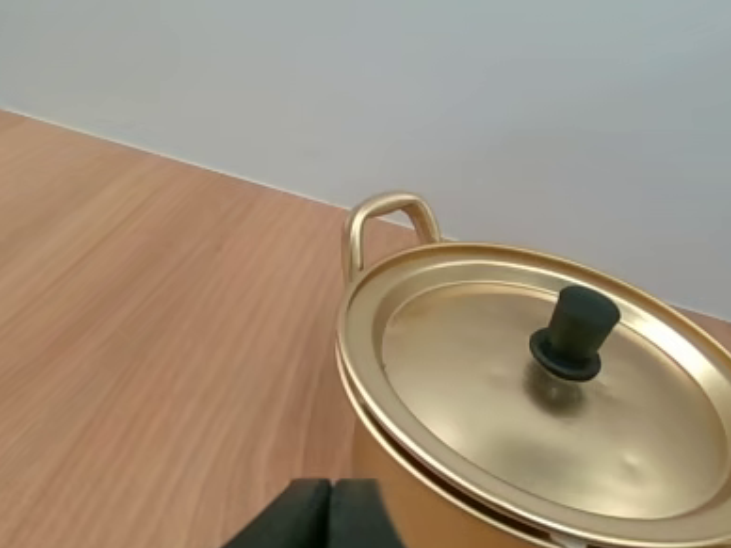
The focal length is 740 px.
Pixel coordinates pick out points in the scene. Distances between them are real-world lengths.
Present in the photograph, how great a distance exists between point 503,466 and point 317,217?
0.297m

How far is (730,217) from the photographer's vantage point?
1.470 feet

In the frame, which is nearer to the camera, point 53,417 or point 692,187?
point 53,417

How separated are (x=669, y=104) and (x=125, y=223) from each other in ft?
1.051

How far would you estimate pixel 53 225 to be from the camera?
0.407m

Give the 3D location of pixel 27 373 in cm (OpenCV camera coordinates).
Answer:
(-13.9, 4.2, 30.8)

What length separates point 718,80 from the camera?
41.2cm

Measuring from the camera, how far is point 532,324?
0.901 ft

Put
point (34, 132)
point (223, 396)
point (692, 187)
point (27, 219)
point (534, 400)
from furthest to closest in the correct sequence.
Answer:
point (34, 132)
point (692, 187)
point (27, 219)
point (223, 396)
point (534, 400)

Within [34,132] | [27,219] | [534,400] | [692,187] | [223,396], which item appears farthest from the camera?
[34,132]

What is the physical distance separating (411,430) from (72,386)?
0.166 meters

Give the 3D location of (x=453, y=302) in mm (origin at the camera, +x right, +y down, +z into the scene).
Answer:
(34, 11, 280)

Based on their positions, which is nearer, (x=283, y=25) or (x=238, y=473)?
(x=238, y=473)

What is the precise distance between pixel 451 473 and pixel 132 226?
286mm

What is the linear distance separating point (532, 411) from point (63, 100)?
405mm

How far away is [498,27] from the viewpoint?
0.423 m

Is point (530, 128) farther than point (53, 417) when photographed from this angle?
Yes

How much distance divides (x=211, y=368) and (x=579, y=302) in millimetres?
173

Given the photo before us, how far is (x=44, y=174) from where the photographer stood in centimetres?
45.1

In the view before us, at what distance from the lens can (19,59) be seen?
49.5cm

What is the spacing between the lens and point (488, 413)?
224 mm

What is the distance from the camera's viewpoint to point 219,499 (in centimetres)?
27.2

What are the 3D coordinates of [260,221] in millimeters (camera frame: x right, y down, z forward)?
(-64, -32, 461)
